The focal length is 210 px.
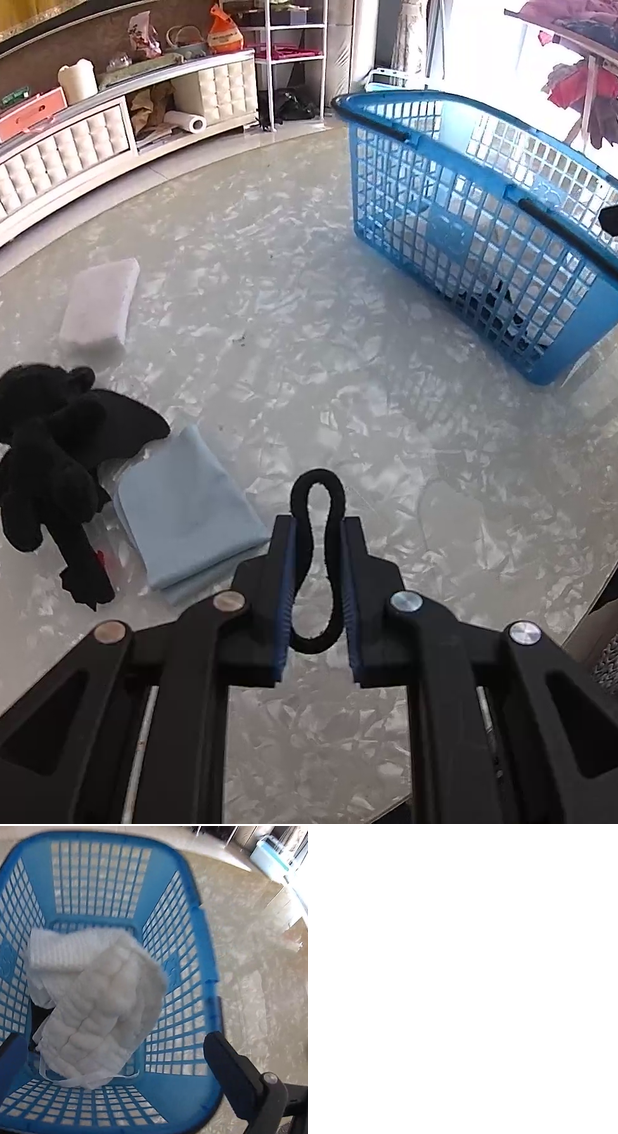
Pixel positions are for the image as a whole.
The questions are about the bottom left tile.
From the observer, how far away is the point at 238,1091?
0.074 metres

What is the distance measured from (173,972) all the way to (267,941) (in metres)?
0.290

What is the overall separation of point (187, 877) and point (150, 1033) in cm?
16.8

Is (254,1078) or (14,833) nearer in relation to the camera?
(254,1078)

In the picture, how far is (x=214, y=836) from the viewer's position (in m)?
1.359

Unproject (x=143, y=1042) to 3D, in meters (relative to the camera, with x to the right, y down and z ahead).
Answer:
(-0.011, 0.072, 0.235)

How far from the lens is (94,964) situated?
0.188 meters

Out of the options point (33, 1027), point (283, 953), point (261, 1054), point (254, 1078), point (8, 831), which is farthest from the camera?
point (8, 831)

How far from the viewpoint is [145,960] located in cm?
19.9

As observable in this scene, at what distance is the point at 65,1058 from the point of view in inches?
7.18

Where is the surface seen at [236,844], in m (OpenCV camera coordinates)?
(0.748, -1.097, 1.396)

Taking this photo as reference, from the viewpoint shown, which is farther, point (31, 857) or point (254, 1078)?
point (31, 857)

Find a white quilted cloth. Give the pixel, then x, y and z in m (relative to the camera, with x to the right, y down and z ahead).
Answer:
(104,993), at (-0.044, 0.012, 0.184)

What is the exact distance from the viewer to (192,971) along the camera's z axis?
0.562 feet

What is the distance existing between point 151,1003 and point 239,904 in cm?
32.1

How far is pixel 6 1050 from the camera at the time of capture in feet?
0.242

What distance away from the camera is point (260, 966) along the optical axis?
34.7 cm

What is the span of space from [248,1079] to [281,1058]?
0.303 m
